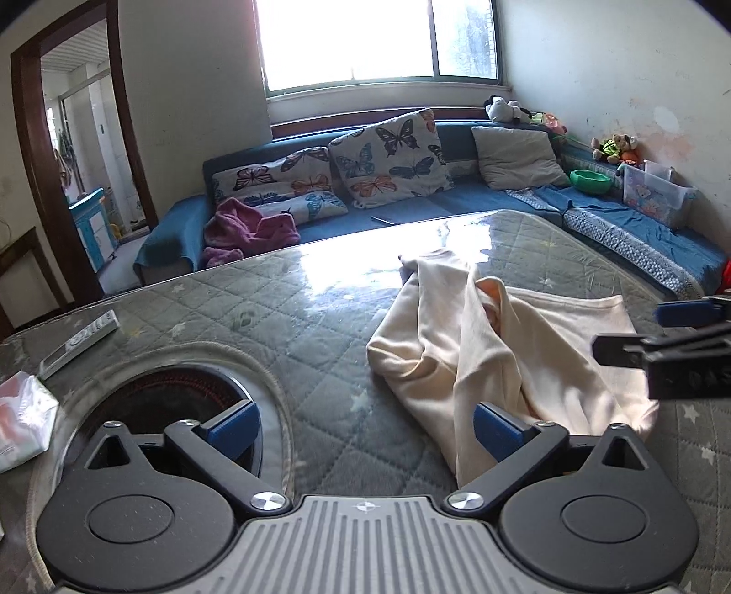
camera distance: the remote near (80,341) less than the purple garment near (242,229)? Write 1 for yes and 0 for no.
1
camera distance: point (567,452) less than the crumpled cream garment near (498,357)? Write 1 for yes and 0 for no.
1
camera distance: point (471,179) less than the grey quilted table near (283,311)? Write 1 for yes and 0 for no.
0
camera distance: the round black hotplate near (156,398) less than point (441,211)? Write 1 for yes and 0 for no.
1
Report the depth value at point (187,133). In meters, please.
That's 1.406 meters.
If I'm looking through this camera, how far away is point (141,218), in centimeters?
Approximately 325.8 centimeters.
